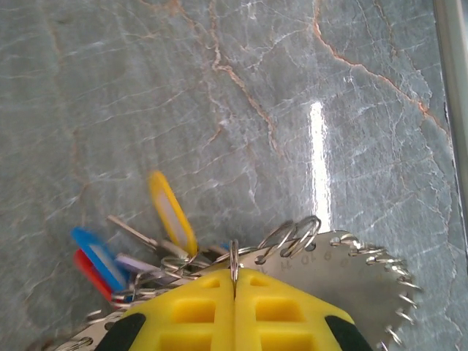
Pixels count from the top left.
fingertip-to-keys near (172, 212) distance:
7.1 cm
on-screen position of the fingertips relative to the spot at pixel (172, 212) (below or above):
below
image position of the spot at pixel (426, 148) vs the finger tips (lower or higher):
higher
